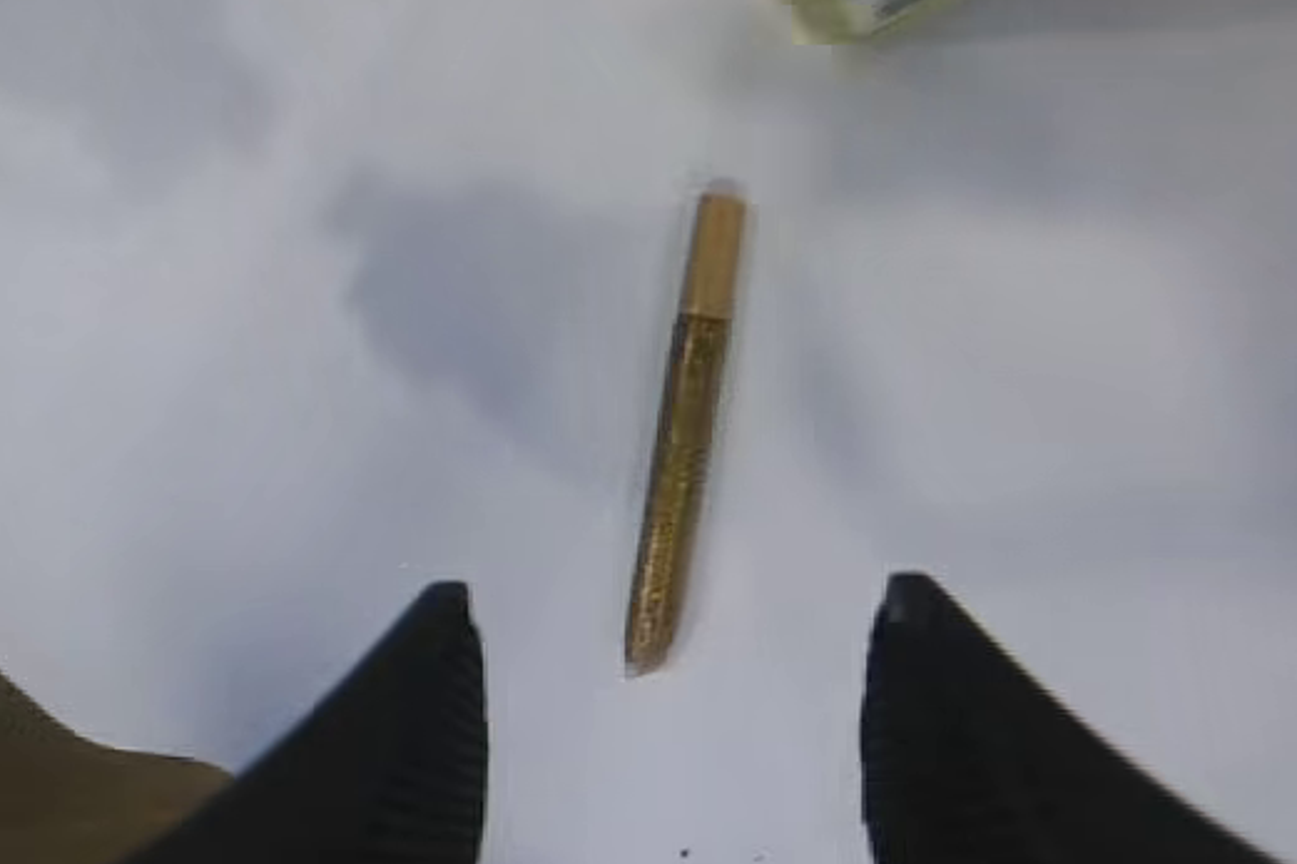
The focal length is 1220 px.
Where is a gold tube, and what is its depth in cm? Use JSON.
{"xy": [690, 392], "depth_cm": 32.0}
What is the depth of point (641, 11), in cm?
33.8
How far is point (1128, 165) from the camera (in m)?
0.305
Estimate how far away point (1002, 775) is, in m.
0.083
